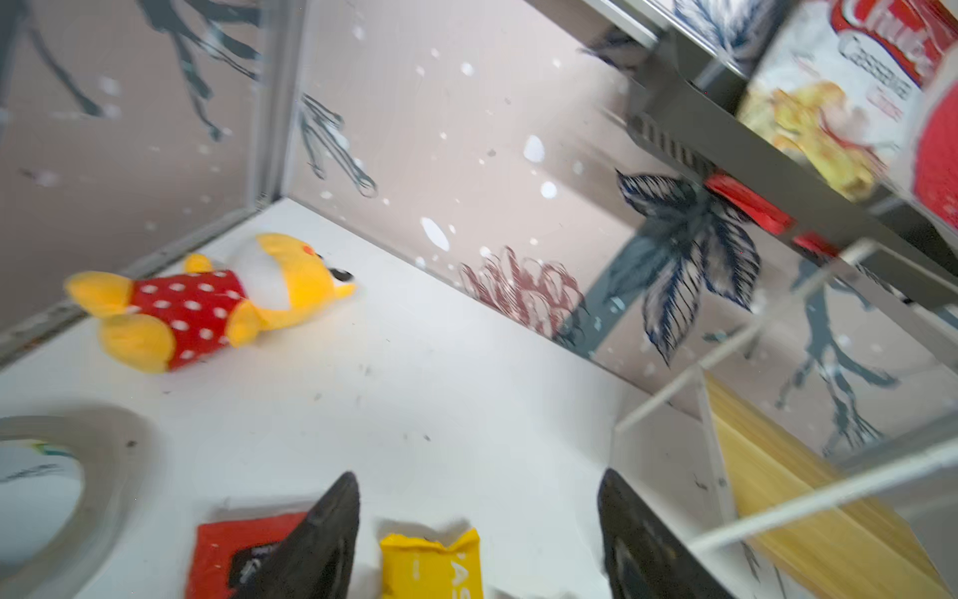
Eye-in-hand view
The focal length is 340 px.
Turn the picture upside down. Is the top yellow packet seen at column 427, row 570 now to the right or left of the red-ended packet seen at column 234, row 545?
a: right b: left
b
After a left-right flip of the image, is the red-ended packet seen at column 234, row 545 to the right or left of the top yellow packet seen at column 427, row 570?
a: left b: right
b
